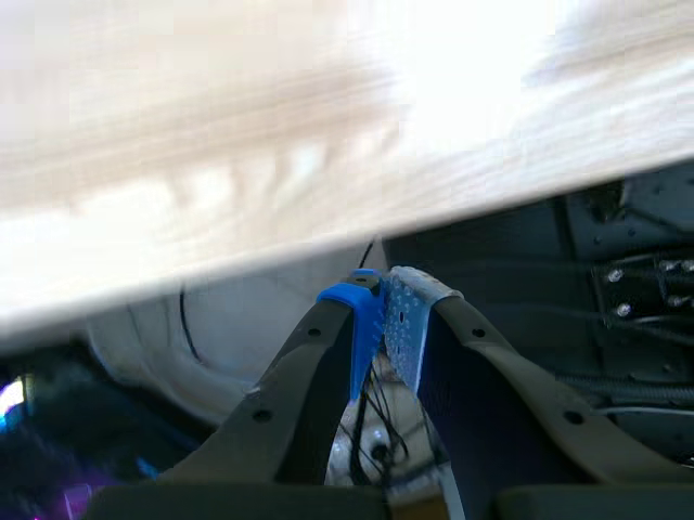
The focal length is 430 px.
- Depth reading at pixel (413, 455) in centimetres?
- 85.8 centimetres
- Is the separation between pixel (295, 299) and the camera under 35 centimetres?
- nope
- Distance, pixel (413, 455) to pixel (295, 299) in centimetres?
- 39.6 centimetres
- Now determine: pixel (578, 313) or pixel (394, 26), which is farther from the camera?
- pixel (578, 313)
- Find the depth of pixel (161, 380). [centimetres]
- 87.1 centimetres
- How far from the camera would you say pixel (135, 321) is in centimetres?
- 87.1 centimetres
